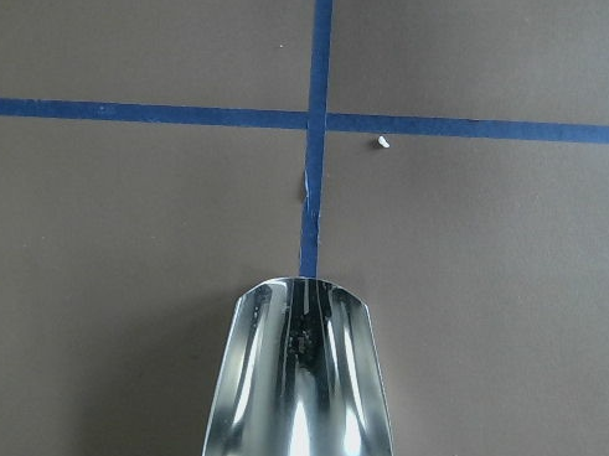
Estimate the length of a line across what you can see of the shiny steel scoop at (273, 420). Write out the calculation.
Physical span ≈ 9.4 cm
Edges: (210, 420), (388, 420)
Span in the image = 388 − 210 = 178 px
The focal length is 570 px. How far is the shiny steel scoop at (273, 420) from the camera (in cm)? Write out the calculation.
Depth = focal length × physical span / span in the image = 570 × 9.4 / 178 = 30.1 cm
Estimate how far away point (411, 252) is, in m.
0.326
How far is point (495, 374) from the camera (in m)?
0.325
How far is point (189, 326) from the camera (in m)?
0.329
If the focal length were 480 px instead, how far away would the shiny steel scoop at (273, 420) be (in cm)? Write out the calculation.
Depth = focal length × physical span / span in the image = 480 × 9.4 / 178 = 25.3 cm
